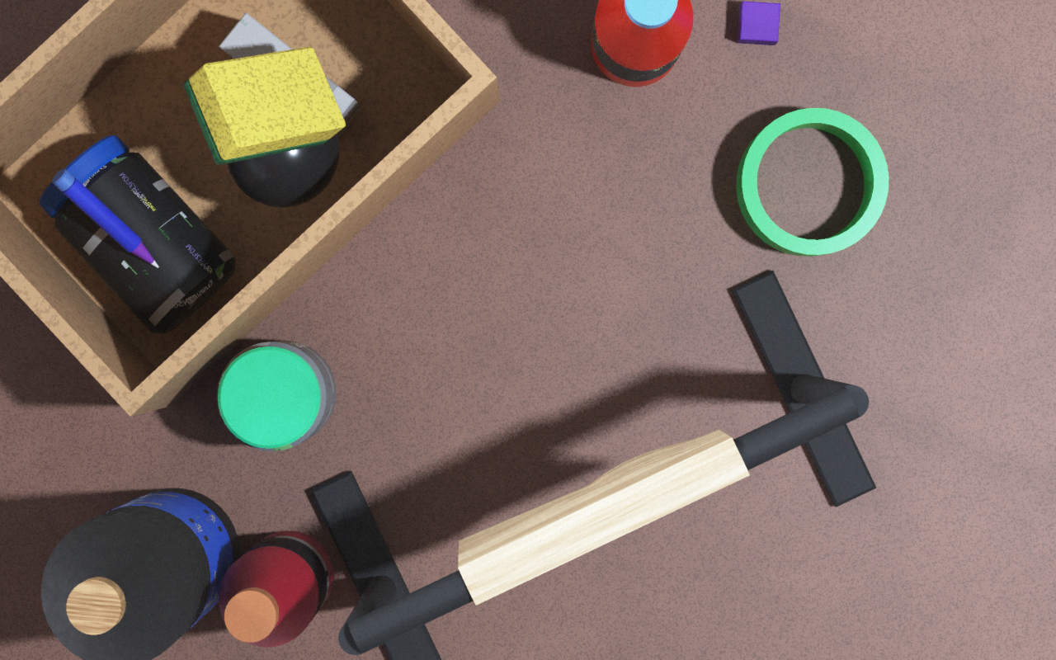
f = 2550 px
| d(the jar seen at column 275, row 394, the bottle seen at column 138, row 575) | 0.20 metres |
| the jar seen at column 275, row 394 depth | 1.59 metres |
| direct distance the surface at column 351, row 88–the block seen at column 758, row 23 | 0.27 metres |
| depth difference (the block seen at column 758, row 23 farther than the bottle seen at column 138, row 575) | 0.24 metres |
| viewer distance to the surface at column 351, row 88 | 1.70 metres |
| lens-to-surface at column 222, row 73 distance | 1.51 metres |
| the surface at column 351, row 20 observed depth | 1.70 metres |
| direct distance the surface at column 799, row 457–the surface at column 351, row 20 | 0.42 metres |
